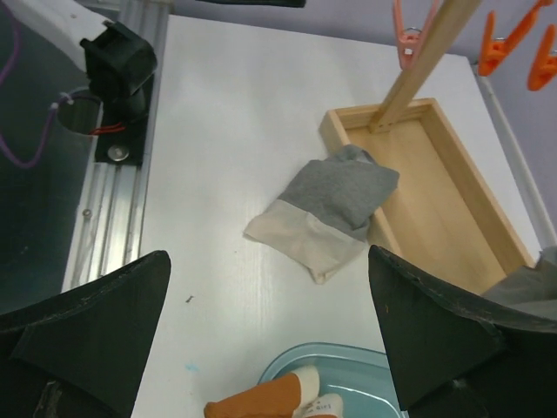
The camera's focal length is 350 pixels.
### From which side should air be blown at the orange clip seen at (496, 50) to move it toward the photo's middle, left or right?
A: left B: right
B: right

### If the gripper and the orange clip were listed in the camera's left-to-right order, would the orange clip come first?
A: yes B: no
B: no

